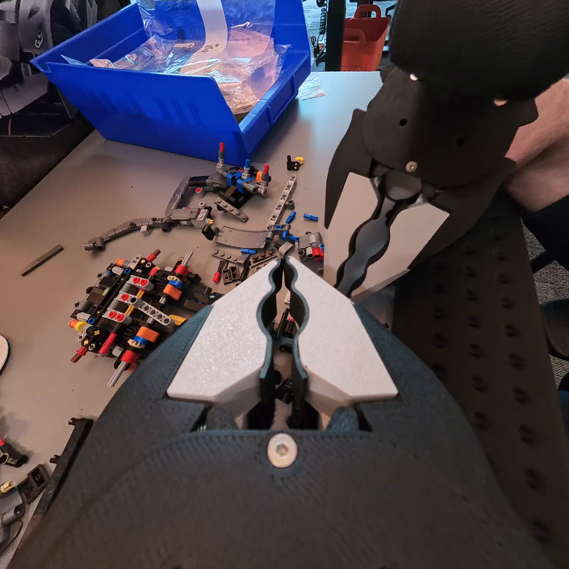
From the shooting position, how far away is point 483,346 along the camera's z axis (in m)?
0.164

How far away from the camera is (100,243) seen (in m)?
0.269

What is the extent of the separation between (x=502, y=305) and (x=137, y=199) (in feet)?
1.295

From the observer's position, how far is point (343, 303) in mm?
95

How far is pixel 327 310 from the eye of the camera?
92 millimetres

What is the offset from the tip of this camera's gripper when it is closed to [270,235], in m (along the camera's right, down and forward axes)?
(-0.014, -0.032, 0.083)

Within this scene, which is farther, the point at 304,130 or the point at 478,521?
the point at 304,130

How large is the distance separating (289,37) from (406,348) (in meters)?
0.448

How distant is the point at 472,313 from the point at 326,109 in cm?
34.6

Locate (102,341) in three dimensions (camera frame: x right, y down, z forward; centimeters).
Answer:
(-14.6, 4.6, 19.1)

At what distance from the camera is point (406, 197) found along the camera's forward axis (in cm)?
15.4

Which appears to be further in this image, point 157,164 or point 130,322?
point 157,164

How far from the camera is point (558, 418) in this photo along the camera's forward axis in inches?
5.58

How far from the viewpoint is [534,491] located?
5.02 inches

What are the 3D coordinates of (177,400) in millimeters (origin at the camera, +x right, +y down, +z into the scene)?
(-28, 31, 63)

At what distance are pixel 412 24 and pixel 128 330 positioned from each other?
0.738ft

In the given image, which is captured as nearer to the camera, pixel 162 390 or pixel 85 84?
pixel 162 390

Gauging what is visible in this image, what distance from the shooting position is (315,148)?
0.319 metres

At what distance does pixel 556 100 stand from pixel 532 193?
8.2 centimetres

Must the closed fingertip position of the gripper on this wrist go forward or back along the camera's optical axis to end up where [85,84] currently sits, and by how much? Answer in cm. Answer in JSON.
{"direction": "forward", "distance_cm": 14.2}

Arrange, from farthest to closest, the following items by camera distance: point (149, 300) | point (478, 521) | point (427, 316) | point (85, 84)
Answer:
point (85, 84) > point (149, 300) > point (427, 316) > point (478, 521)

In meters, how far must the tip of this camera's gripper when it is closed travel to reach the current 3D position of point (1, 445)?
0.255

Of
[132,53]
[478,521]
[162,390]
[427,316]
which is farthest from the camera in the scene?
[132,53]

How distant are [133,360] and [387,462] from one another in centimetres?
19.6

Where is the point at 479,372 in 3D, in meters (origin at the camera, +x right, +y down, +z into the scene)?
(0.128, 0.058, 0.156)

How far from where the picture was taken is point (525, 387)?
150mm

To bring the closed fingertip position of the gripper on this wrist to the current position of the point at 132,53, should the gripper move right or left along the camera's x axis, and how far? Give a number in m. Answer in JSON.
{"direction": "left", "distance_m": 0.229}
